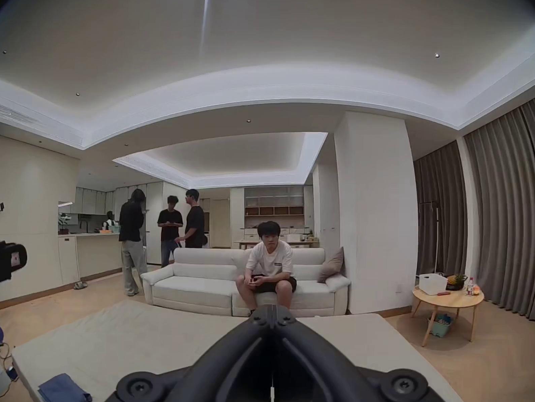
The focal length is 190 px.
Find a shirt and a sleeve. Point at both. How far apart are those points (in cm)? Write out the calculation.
Shirt: pixel (263, 263), depth ~ 206.0 cm
Sleeve: pixel (286, 268), depth ~ 188.2 cm
Difference in the image plane ~ 22.8 cm
Depth difference = 206.0 - 188.2 = 17.8 cm
Distance = sqrt(difference in the image plane**2 + depth difference**2) = sqrt(22.8**2 + 17.8**2) = 28.9 cm
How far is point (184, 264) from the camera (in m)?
2.763
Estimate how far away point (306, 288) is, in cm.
213.4
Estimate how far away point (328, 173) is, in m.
3.872
